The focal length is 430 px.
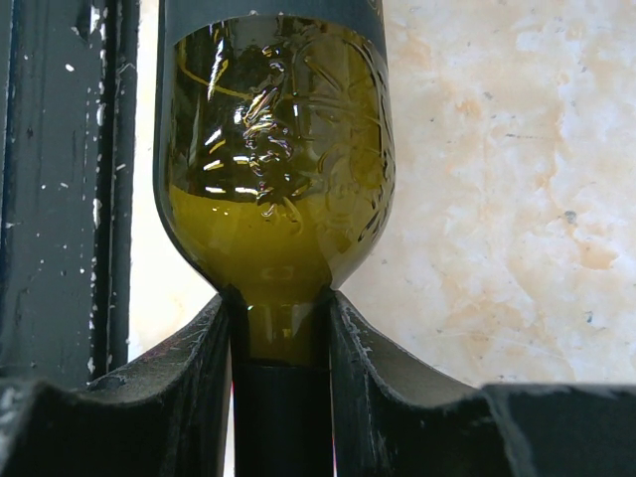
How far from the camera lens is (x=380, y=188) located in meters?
0.12

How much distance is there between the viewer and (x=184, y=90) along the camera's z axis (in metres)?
0.12

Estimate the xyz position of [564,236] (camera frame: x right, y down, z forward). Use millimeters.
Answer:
(143, -1, 256)

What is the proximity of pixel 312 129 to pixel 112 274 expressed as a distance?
8.12 inches

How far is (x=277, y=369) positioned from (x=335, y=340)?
0.02 metres

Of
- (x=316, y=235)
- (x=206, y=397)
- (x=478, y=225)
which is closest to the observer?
(x=206, y=397)

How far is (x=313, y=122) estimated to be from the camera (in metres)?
0.11

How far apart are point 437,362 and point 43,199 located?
0.26 metres

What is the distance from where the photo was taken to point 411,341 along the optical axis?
0.830 ft

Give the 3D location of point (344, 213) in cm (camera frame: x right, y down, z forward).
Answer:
(0.7, -0.7, 11.5)

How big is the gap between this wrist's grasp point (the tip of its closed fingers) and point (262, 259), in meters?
0.04

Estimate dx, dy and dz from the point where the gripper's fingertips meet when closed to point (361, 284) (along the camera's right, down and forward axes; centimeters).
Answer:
(3.7, 0.6, 10.8)

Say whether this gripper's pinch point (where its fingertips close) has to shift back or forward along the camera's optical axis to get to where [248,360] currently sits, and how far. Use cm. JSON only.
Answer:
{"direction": "back", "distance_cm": 2.9}

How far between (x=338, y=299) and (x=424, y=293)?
5.43 inches

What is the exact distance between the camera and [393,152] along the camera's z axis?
5.20 inches

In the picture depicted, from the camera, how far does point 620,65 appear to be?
264 mm

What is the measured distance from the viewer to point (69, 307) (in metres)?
0.26

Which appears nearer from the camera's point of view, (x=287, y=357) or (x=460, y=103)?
(x=287, y=357)

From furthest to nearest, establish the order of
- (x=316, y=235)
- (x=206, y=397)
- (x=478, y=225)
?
(x=478, y=225)
(x=316, y=235)
(x=206, y=397)

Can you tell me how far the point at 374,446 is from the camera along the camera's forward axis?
6.9cm

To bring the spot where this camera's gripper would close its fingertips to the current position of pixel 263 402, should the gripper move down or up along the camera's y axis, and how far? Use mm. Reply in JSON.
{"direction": "down", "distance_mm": 23}

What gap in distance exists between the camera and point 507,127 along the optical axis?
26.2 centimetres

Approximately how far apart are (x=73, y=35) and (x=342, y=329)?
28.3 centimetres

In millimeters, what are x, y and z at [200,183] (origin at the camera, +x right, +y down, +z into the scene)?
(-31, -15, 113)

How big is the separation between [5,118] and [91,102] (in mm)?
57

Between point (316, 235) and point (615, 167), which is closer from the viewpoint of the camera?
point (316, 235)

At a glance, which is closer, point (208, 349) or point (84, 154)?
point (208, 349)
